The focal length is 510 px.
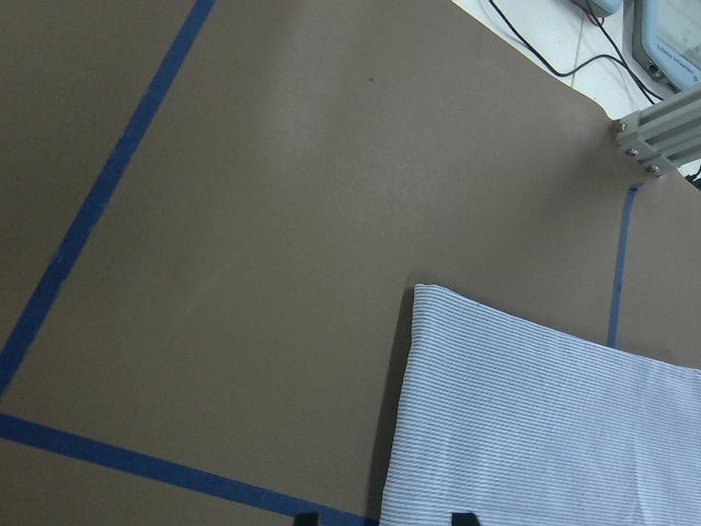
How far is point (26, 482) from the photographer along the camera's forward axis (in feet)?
0.755

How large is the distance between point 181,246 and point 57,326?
72 millimetres

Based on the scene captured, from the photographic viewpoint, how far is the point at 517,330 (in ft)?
1.252

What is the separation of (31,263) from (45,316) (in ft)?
0.088

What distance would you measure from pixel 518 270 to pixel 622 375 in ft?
0.431

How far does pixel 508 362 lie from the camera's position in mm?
370

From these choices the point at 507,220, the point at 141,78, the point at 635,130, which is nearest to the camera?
the point at 141,78

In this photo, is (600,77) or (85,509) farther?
(600,77)

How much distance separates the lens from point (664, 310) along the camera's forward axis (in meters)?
0.471

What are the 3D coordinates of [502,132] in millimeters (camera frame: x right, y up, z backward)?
(125, 111, -422)

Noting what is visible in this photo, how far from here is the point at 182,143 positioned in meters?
0.296

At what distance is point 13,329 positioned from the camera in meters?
0.240

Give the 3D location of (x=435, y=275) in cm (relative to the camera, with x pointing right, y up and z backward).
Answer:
(6.0, -0.7, -36.1)

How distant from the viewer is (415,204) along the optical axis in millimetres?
365

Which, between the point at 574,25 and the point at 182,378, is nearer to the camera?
the point at 182,378

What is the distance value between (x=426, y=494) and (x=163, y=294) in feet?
0.652

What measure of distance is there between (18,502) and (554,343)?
1.163 ft

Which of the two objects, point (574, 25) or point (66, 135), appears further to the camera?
point (574, 25)

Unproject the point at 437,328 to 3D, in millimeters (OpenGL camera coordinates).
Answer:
(59, -43, -349)

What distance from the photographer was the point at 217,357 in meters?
0.280

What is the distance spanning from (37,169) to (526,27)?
0.587m

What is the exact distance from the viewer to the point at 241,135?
31.4cm

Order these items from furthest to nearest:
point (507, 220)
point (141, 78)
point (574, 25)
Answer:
point (574, 25), point (507, 220), point (141, 78)
